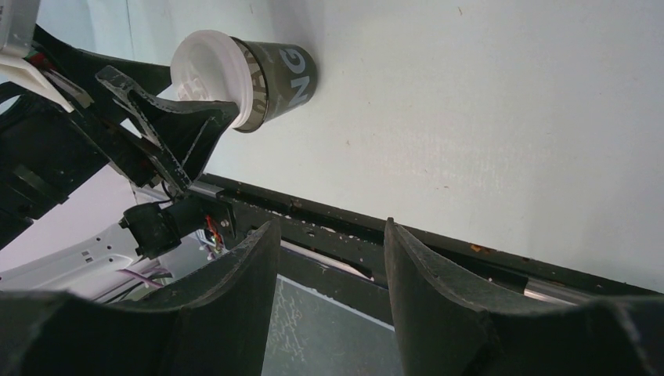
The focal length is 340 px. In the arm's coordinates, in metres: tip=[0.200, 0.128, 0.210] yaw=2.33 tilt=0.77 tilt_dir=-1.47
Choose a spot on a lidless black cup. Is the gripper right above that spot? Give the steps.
Lidless black cup: pixel (282, 64)
Going straight down, the gripper lands at: (472, 127)
Error right in the image ≈ -0.162 m
Error up in the image ≈ 0.047 m
Image right, in the arm's axes = (cos(yaw), sin(yaw)) = (cos(2.33), sin(2.33)) = (-0.688, 0.725)
Image up, in the arm's axes = (-sin(yaw), cos(yaw)) = (-0.725, -0.688)
Move = error right * image right + error up * image up = -0.162 * (-0.688, 0.725) + 0.047 * (-0.725, -0.688) = (0.077, -0.150) m
New position = tip + move = (0.200, 0.128) + (0.077, -0.150) = (0.277, -0.022) m
Distance to move = sqrt(0.077^2 + (-0.150)^2) = 0.169 m
Lined up (within 0.02 m)? 0.169 >= 0.02, so no
